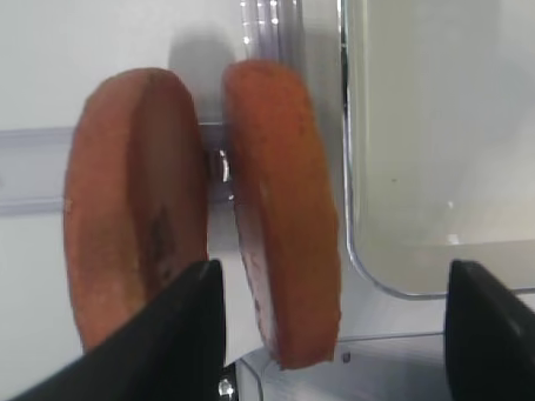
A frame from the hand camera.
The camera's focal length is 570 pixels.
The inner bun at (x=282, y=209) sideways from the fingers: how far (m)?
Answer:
Left: 0.013 meters
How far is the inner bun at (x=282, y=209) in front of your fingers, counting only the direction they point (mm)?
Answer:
~18 millimeters
